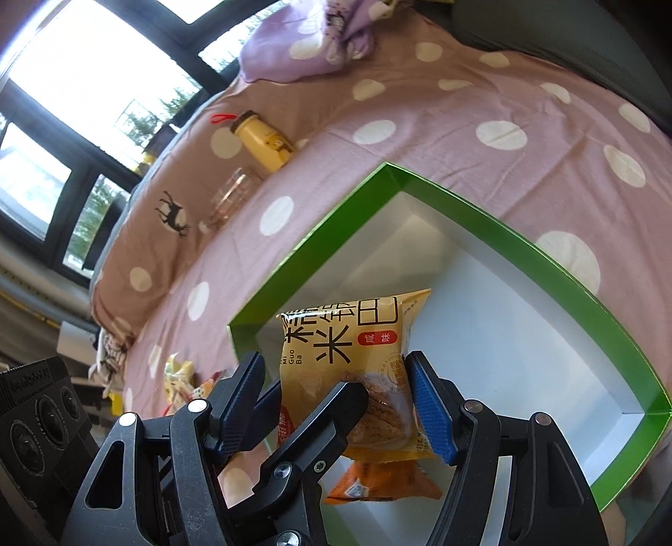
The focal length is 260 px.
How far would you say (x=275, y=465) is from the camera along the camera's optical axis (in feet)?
0.229

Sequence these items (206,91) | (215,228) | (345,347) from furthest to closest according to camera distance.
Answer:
(206,91), (215,228), (345,347)

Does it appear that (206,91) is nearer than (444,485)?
No

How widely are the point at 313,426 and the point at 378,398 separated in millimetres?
33

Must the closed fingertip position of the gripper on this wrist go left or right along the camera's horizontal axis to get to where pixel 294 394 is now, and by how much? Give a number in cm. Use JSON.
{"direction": "left", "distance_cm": 1.9}

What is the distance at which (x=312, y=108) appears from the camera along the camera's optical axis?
42.2 centimetres

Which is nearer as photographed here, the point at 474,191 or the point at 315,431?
the point at 315,431

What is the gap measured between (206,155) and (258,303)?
1.355ft

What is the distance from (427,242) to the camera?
223mm

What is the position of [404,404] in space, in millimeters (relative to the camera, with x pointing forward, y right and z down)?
(100, 30, 50)

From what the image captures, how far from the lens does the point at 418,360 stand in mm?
100

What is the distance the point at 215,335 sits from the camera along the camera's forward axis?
13.54 inches

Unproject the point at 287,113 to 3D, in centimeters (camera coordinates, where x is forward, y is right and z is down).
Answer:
(41.9, -9.1, -34.1)

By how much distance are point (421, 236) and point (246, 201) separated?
0.355 m

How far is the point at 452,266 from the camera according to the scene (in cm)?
20.1

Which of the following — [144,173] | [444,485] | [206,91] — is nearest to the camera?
[444,485]

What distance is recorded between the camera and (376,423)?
0.334 ft

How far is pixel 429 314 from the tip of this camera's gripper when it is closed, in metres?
0.102

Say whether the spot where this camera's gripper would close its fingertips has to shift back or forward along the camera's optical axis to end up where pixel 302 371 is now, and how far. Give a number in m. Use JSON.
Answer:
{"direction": "back", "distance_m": 0.020}

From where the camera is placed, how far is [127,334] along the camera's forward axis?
575mm

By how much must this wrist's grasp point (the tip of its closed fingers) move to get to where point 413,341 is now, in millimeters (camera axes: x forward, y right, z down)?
(65, 61, 6)

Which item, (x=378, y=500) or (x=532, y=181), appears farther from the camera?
(x=532, y=181)

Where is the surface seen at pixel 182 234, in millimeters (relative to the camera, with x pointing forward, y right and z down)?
(507, -344, -121)

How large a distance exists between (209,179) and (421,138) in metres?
0.418

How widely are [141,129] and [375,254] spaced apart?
1.270 m

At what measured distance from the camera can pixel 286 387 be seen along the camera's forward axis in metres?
0.111
